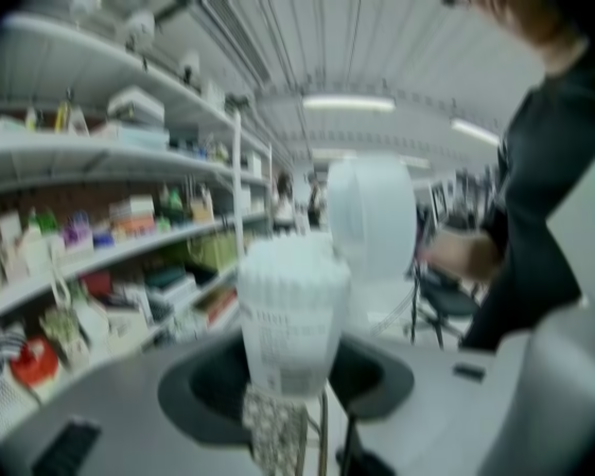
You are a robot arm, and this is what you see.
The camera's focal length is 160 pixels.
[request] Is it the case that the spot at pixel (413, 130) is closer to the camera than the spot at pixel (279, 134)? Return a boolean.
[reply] true
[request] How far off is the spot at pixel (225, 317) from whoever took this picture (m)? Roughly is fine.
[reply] 1.2
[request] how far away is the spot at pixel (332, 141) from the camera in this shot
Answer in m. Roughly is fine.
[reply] 3.7
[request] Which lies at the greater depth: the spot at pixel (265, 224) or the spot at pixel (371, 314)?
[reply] spot at pixel (265, 224)
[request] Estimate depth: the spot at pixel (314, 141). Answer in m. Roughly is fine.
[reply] 3.7
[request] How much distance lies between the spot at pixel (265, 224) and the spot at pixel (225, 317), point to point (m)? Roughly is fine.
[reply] 1.5
